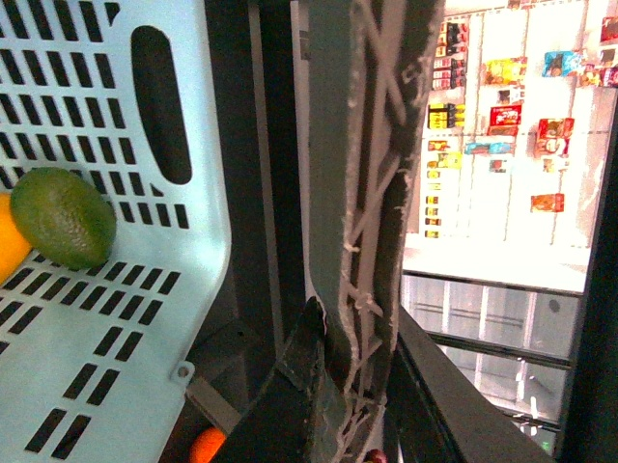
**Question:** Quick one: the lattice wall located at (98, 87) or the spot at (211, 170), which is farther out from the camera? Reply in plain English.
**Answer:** The lattice wall located at (98, 87) is further.

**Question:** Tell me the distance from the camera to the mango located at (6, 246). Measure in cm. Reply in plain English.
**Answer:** Looks like 29.2cm.

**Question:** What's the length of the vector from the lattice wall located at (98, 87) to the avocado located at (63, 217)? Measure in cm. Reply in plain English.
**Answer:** Straight line: 11.0cm.

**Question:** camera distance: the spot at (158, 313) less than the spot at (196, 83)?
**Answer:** No.

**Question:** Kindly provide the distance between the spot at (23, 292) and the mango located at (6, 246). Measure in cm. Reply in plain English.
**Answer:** Around 3.8cm.

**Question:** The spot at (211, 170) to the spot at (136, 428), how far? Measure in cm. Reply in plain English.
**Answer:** They're about 16.2cm apart.

